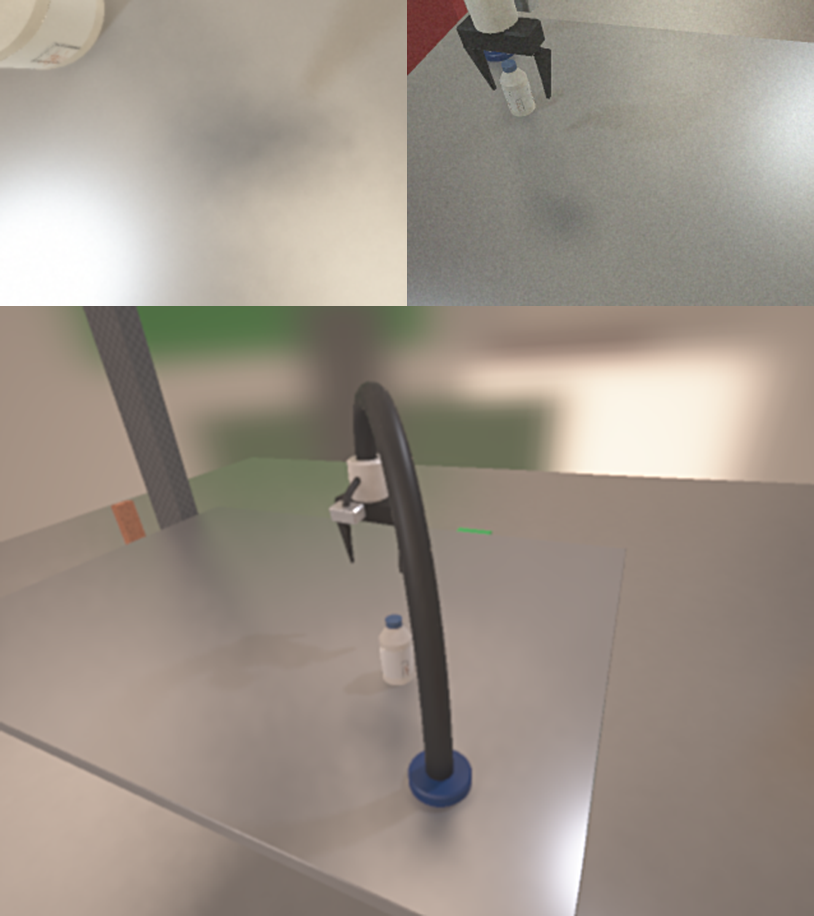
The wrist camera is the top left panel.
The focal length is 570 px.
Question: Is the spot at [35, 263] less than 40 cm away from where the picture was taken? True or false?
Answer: true

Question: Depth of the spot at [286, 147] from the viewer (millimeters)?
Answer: approximately 277 mm

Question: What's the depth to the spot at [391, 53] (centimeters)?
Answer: approximately 27 cm

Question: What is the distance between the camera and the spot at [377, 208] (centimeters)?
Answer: approximately 28 cm

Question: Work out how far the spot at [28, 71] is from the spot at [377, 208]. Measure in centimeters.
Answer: approximately 18 cm

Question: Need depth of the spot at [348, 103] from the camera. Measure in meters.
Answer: approximately 0.27 m

